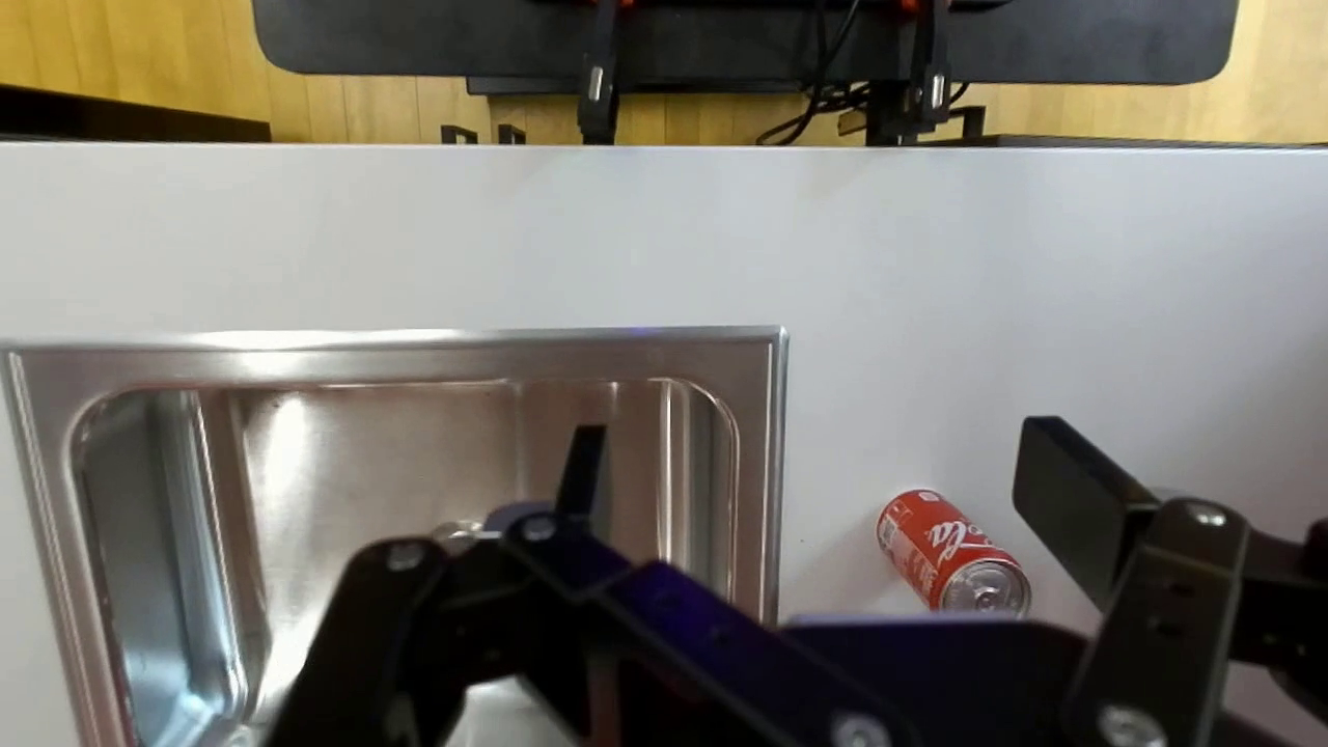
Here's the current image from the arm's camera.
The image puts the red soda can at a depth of 44cm.
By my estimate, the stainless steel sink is 58cm from the camera.
